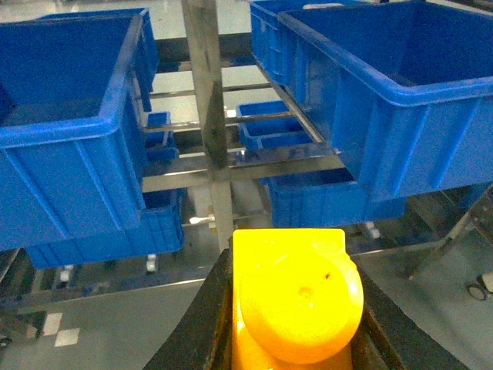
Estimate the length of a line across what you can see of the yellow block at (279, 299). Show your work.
Real span ≈ 3.0 cm
Endpoints: (233, 299), (363, 299)
Span in the image = 363 - 233 = 130 px
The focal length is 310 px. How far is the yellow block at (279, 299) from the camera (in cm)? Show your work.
Distance from the camera = focal length * real span / span in the image = 310 * 3.0 / 130 = 7.2 cm
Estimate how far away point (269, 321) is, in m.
0.07
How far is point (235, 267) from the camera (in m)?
0.08
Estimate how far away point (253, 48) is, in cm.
103.5
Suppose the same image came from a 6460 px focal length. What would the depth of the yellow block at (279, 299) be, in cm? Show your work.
Distance from the camera = focal length * real span / span in the image = 6460 * 3.0 / 130 = 149.1 cm
